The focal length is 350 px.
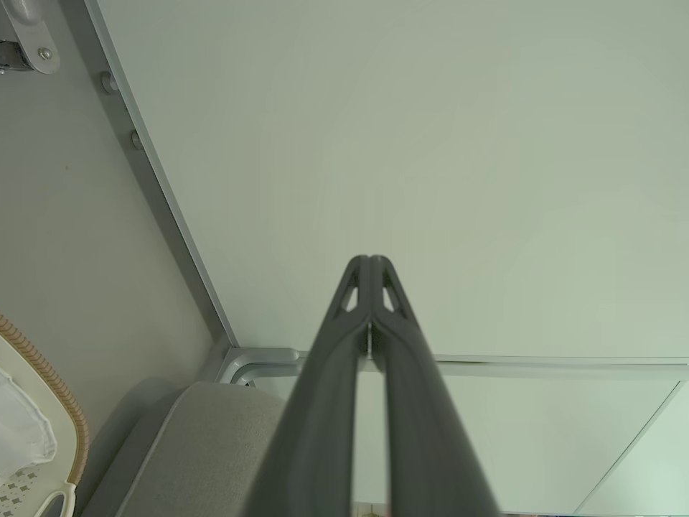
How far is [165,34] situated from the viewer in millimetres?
470

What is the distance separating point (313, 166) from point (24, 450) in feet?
1.633

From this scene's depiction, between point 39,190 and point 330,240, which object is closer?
point 39,190

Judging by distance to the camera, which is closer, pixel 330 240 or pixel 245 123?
pixel 245 123

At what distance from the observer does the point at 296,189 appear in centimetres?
60.6

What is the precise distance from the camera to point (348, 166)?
0.560 m

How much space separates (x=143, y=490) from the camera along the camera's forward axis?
52.5 centimetres

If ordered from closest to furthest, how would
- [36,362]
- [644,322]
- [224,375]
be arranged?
[36,362] → [644,322] → [224,375]

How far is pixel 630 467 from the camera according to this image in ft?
3.149

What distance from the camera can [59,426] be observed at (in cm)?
39.9

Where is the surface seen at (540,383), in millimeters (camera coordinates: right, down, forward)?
(444, 282, 793)

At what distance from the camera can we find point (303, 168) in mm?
576

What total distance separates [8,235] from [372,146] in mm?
478

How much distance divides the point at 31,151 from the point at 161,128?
0.177m

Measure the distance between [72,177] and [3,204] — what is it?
108 millimetres

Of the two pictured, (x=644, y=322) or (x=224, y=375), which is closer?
(x=644, y=322)

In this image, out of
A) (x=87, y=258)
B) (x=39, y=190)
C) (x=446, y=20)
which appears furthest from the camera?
(x=87, y=258)

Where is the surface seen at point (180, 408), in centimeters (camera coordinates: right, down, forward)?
(-28.1, 25.7, 62.7)

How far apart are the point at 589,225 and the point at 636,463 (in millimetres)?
852

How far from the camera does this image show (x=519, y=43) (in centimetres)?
39.9

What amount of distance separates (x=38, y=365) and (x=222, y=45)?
1.409ft

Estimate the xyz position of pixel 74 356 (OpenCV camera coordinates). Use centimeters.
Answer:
(-40.1, 14.6, 54.1)

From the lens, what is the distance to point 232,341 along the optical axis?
0.945 m
